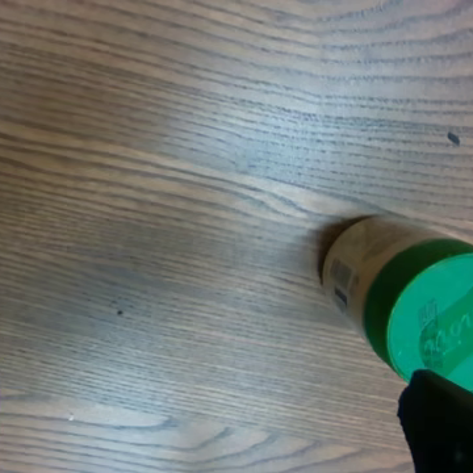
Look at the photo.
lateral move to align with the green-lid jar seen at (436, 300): 4.0 in to the right
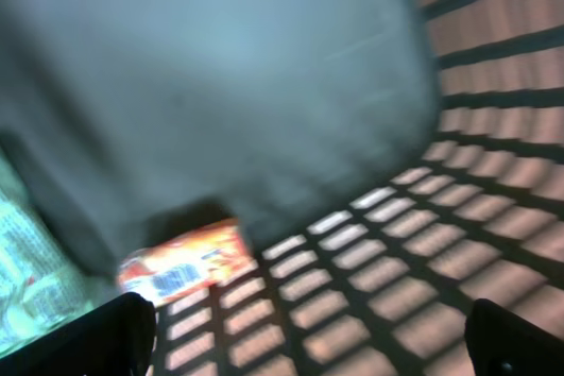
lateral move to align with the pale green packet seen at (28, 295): 6.3 in to the left
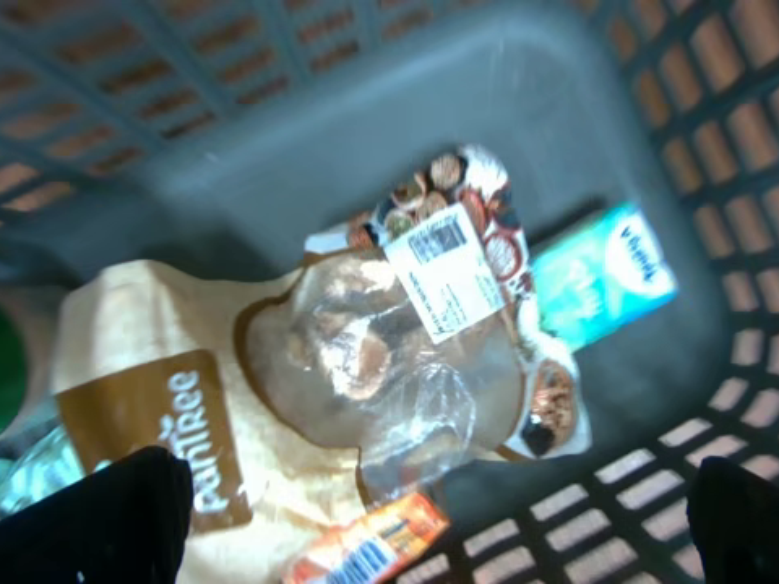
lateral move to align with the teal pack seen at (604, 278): 3.2 in to the right
